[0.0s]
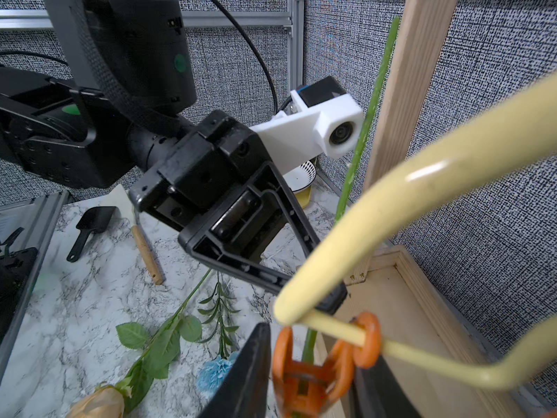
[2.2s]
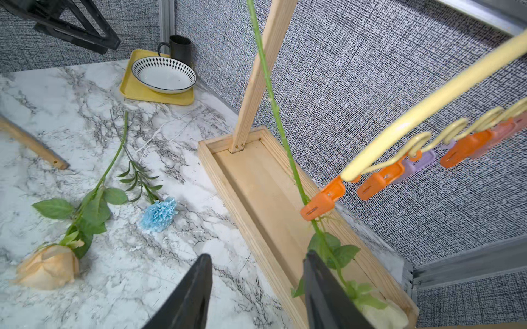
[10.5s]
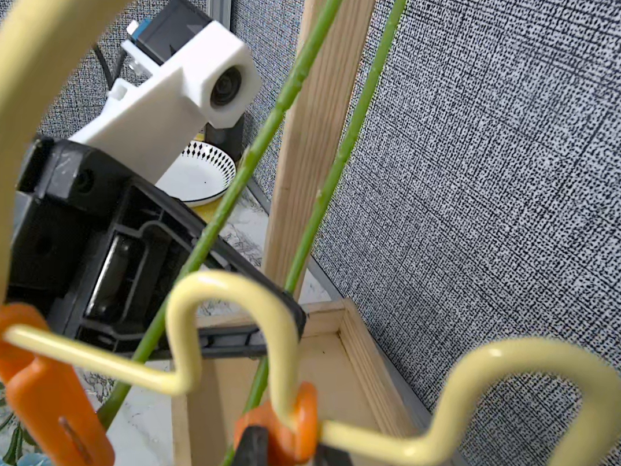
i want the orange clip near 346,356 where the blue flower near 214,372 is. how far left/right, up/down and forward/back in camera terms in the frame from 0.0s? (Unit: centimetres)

Left by 14.3 centimetres, down by 17.4 centimetres, forward by 25.2 centimetres.

